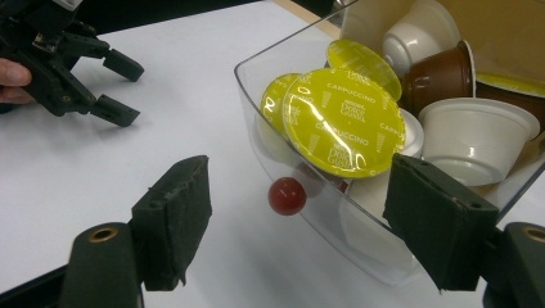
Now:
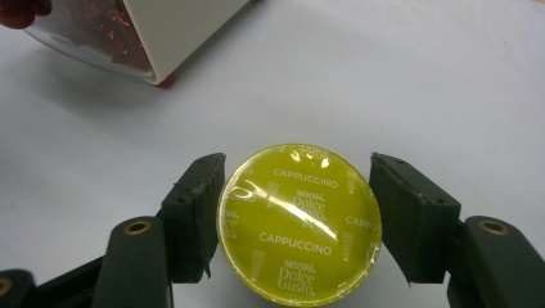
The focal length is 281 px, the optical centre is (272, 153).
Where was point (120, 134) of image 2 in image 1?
[365, 276]
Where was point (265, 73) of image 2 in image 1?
hidden
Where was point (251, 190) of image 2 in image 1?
moved
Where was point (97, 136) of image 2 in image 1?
[348, 272]
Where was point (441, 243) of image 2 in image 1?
on the gripper
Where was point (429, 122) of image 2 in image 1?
out of view
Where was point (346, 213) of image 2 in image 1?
moved
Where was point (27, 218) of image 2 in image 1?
out of view
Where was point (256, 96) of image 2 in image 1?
hidden
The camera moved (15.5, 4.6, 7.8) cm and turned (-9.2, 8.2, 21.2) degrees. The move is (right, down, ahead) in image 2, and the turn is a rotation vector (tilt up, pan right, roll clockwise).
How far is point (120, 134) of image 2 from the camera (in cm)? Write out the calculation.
Same point in image 1: (365, 276)
Lens distortion: small
Without the rotation = (365, 276) rotated by (9.2, -8.2, -21.2) degrees = (346, 192)
Disparity in x = 346 - 120 = 226 px
Pixels from centre = 346 - 272 = 74 px
Depth = (focal length * move right - pixels from centre * move ahead) / disparity = (281 * 15.5 - 74 * 7.8) / 226 = (4355.5 - 577.2) / 226 = 3778.3 / 226 = 16.7 cm
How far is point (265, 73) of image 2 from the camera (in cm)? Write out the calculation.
Same point in image 1: hidden, so can't triangulate
Estimated depth ~ 19.2 cm
